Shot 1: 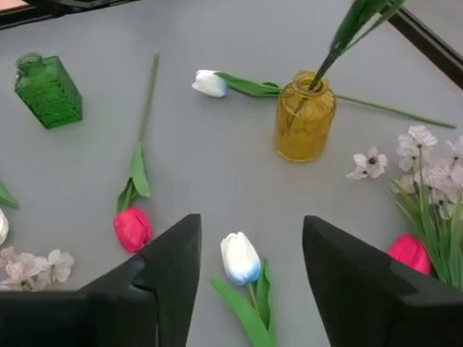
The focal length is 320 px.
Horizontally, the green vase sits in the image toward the left.
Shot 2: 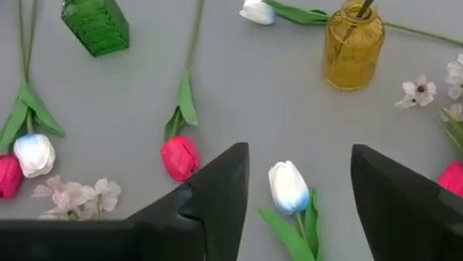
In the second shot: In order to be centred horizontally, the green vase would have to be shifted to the right.
